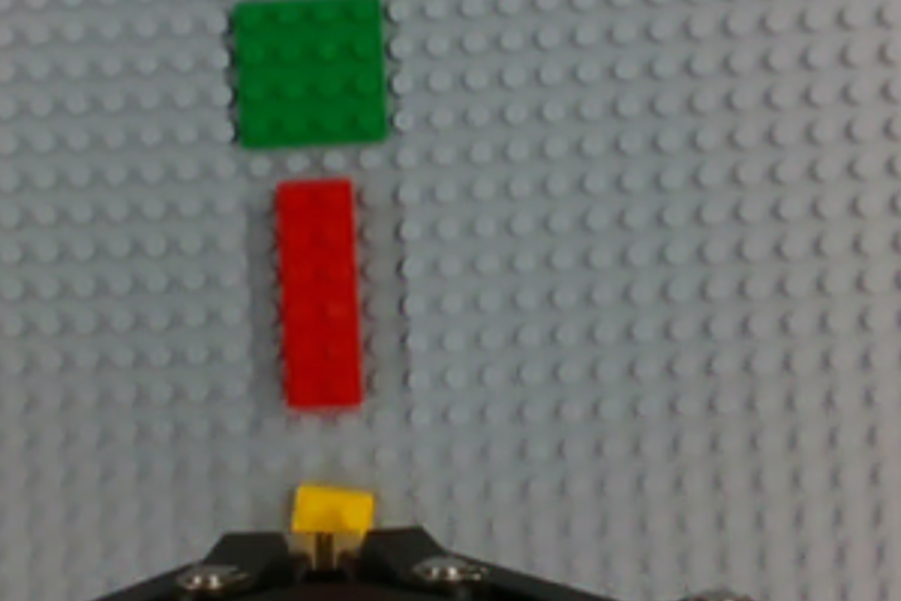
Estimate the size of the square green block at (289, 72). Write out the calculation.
Physical span ≈ 3.2 cm
Edges: (235, 76), (385, 67)
Span in pixels = √((385 − 235)² + (76 − 67)²) = 150 px
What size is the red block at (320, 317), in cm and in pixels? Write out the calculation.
Physical span ≈ 4.7 cm
Edges: (314, 180), (324, 409)
Span in pixels = √((324 − 314)² + (409 − 180)²) = 229 px
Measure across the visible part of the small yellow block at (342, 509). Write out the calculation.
Physical span ≈ 1.7 cm
Edges: (295, 509), (373, 509)
Span in pixels = 373 − 295 = 78 px
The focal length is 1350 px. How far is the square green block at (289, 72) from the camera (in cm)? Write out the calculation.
Depth = focal length × physical span ÷ span in pixels = 1350 × 3.2 ÷ 150 = 28.8 cm
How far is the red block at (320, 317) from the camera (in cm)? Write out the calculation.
Depth = focal length × physical span ÷ span in pixels = 1350 × 4.7 ÷ 229 = 27.7 cm
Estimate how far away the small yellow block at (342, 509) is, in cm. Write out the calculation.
Depth = focal length × physical span ÷ span in pixels = 1350 × 1.7 ÷ 78 = 29.4 cm
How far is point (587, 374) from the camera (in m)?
0.287
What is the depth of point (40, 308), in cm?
29.5
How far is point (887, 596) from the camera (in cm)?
27.9
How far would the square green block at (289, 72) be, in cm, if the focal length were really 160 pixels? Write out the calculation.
Depth = focal length × physical span ÷ span in pixels = 160 × 3.2 ÷ 150 = 3.4 cm
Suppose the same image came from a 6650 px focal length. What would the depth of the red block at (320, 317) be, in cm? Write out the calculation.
Depth = focal length × physical span ÷ span in pixels = 6650 × 4.7 ÷ 229 = 136.5 cm
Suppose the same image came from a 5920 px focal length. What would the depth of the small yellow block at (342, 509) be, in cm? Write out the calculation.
Depth = focal length × physical span ÷ span in pixels = 5920 × 1.7 ÷ 78 = 129.0 cm
